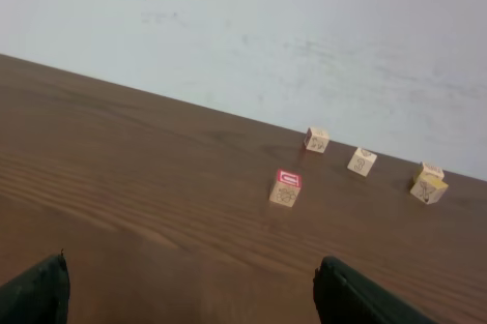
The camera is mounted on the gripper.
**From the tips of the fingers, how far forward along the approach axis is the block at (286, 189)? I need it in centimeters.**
27.5 centimeters.

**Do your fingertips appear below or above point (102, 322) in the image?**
Above.

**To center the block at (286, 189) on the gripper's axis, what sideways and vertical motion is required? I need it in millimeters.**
Right: 112 millimeters and down: 144 millimeters.

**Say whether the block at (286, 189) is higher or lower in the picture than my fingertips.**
Higher.

